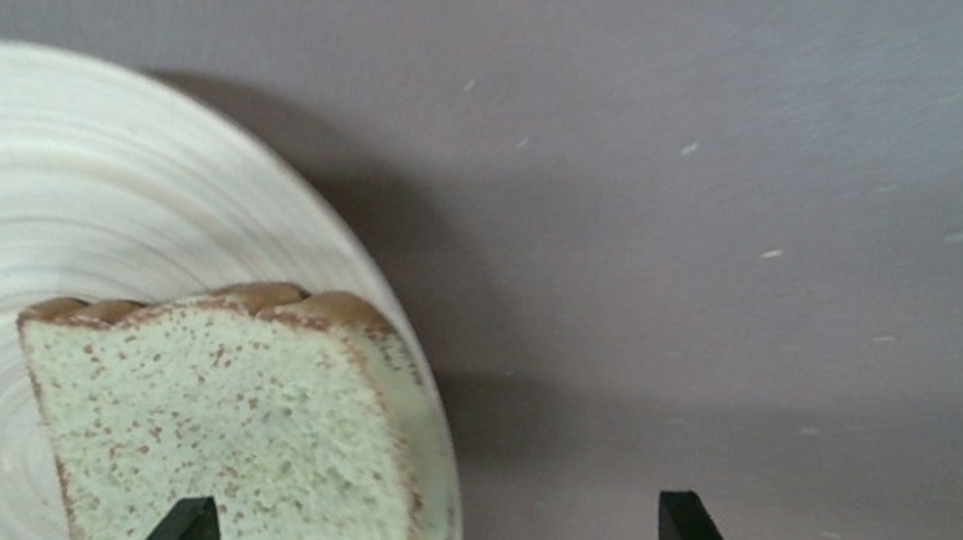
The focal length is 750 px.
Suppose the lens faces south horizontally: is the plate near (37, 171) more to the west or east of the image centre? East.
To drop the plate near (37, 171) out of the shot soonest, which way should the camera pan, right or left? Right.
